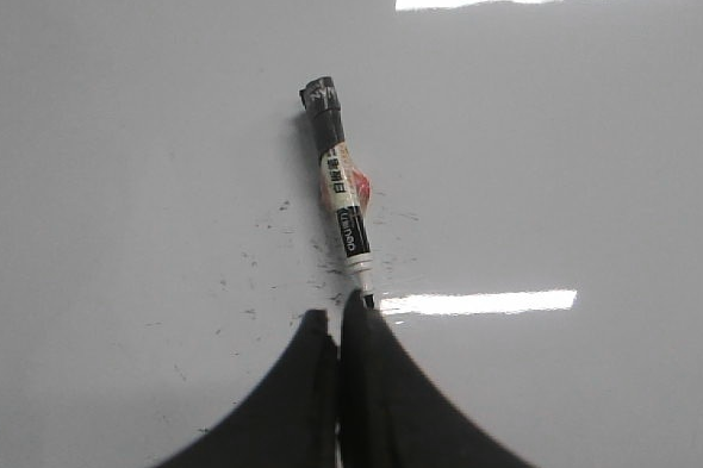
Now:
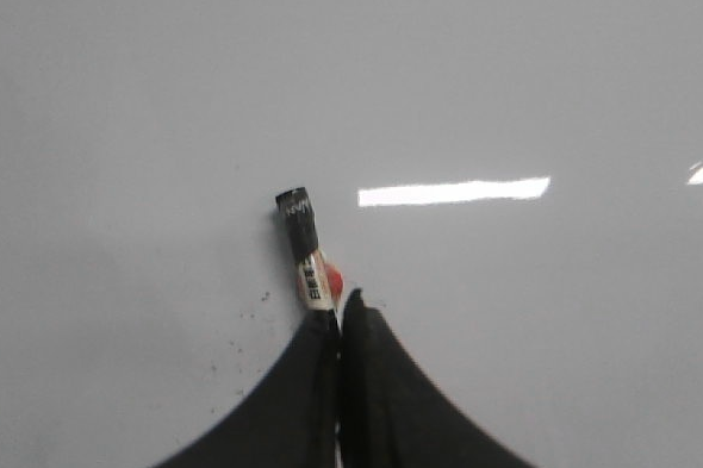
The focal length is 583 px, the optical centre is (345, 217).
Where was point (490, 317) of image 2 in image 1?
[537, 233]
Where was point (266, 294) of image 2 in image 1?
[285, 204]
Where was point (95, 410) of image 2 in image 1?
[87, 326]
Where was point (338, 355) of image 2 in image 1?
on the gripper
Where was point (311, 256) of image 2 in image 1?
[336, 148]
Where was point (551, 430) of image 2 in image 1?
[618, 368]
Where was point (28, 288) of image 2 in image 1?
[29, 189]
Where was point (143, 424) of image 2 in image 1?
[140, 344]
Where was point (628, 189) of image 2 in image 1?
[683, 100]
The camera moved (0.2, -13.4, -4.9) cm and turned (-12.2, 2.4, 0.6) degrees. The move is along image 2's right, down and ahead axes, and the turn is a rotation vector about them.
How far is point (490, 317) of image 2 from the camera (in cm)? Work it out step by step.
Same point in image 1: (537, 233)
Lens distortion: small
Without the rotation = (537, 233) rotated by (12.2, -2.4, -0.6) degrees = (513, 106)
Disparity in y = 106 − 317 = -211 px
Pixels from centre = 106 − 217 = -111 px
Depth = (focal length × move down − pixels from centre × move ahead) / disparity = (583 × (-13.4) − (-111) × (-4.9)) / (-211) = (-7812.2 − 543.9) / (-211) = -8356.1 / (-211) = 39.6 cm
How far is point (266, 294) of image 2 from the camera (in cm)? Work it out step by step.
Same point in image 1: (285, 204)
Lens distortion: small
Without the rotation = (285, 204) rotated by (12.2, -2.4, -0.6) degrees = (257, 78)
Disparity in y = 78 − 294 = -216 px
Pixels from centre = 78 − 217 = -139 px
Depth = (focal length × move down − pixels from centre × move ahead) / disparity = (583 × (-13.4) − (-139) × (-4.9)) / (-216) = (-7812.2 − 681.1) / (-216) = -8493.3 / (-216) = 39.3 cm
